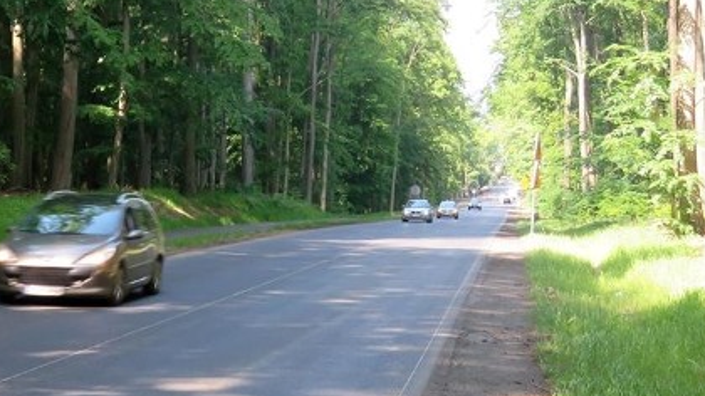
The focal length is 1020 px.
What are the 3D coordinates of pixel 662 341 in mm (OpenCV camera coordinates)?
(3165, 1478, 10978)

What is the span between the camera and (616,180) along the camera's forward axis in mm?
31641

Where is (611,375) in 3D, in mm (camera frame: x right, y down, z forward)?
(2255, 1555, 9304)

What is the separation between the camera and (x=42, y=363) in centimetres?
953

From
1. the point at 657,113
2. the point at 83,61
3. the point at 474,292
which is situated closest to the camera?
the point at 474,292

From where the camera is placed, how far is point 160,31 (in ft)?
117

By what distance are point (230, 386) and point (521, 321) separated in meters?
6.74

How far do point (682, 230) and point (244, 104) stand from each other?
19304 mm

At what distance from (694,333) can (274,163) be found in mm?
46851

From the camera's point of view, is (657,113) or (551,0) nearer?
(657,113)

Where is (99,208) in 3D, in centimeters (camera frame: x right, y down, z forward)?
(-392, 17, 1546)

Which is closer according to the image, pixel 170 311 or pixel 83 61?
pixel 170 311

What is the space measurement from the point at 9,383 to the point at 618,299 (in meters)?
9.86

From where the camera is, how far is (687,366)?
9636 millimetres

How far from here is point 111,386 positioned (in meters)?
8.57

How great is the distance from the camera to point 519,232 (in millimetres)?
45980

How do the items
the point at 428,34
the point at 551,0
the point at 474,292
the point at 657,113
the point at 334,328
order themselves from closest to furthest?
1. the point at 334,328
2. the point at 474,292
3. the point at 657,113
4. the point at 551,0
5. the point at 428,34

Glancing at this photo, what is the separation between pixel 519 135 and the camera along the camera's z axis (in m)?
71.1

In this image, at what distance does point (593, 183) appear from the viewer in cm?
4733

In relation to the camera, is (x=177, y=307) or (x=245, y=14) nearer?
(x=177, y=307)

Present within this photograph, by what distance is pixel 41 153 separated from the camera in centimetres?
4025

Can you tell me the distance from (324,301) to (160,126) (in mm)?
26433

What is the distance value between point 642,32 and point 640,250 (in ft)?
82.4
